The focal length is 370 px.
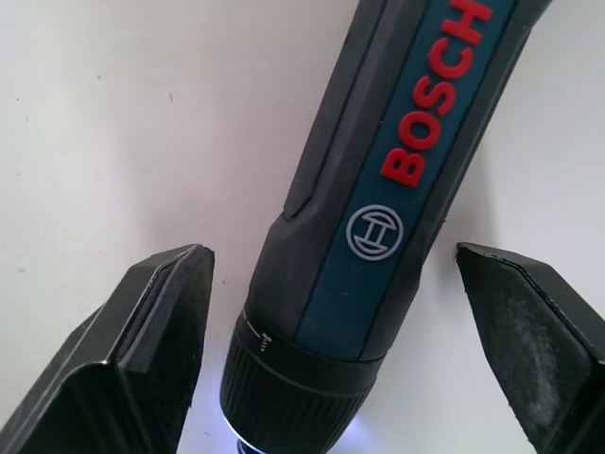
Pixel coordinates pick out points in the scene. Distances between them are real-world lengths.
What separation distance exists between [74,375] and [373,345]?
2.32 inches

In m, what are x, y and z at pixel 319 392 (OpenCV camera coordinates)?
(0.004, 0.037, 0.083)

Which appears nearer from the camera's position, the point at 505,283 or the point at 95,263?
the point at 505,283

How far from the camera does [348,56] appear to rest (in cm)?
7.6

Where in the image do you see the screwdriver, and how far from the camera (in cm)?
(406, 142), 7.3 cm

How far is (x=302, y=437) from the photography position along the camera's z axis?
0.293 feet

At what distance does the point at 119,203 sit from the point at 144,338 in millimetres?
60

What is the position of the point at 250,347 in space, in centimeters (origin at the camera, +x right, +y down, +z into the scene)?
(-1.2, 2.8, 8.7)

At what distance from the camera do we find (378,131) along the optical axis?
0.073m

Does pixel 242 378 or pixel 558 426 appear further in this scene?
pixel 242 378

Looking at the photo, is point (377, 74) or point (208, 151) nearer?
point (377, 74)

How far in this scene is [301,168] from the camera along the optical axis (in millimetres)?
83

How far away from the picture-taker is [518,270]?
0.245 ft

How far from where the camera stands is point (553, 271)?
0.072 meters

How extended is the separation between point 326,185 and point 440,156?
2.3cm

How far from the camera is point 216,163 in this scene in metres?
0.102

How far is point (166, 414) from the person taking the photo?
0.219 feet

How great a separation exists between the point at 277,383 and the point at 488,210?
73mm
